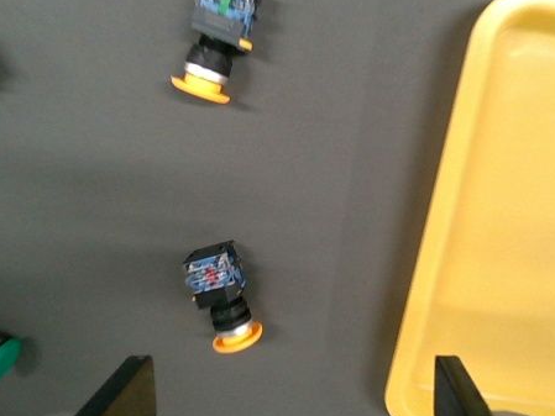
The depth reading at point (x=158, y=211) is 37.1 cm.
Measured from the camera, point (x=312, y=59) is 32.8 cm away.
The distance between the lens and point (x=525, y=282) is 35.5 cm.
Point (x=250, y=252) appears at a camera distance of 37.3 cm.
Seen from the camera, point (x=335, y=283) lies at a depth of 37.3 cm.
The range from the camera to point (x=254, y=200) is 36.1 cm.
